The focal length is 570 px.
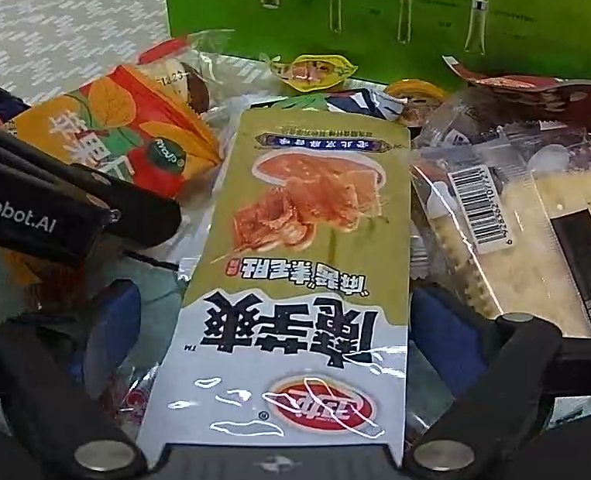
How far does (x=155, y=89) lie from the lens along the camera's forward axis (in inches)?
8.89

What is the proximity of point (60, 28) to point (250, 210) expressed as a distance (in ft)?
0.993

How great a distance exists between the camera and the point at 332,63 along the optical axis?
0.931 feet

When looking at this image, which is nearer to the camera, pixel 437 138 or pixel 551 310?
pixel 551 310

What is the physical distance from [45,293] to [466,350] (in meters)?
0.142

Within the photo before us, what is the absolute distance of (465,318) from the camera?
10.6cm

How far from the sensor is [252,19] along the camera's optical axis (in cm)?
30.1

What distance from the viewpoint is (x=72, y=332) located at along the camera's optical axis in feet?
0.316

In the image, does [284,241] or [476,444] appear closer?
[476,444]

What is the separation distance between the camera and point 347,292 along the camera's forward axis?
0.463ft

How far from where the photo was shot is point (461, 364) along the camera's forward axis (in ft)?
0.331

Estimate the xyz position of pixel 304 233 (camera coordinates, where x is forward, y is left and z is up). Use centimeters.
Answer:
(15.4, -0.2, 0.2)

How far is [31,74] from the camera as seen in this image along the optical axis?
1.051ft

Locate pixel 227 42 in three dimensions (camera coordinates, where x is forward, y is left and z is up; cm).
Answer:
(31.6, 3.9, 11.3)

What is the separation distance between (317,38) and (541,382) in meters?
0.252

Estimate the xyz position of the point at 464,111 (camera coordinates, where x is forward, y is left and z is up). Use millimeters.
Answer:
(187, -58, 42)

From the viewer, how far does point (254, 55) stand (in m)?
0.316

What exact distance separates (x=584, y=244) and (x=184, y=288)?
128 millimetres

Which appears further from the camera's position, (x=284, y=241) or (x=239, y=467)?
(x=284, y=241)

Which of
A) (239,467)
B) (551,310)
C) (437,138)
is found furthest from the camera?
(437,138)

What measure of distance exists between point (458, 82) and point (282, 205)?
0.157 metres

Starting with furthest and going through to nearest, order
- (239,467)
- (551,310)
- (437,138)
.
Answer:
(437,138) > (551,310) > (239,467)

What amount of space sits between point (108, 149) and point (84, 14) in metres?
0.251
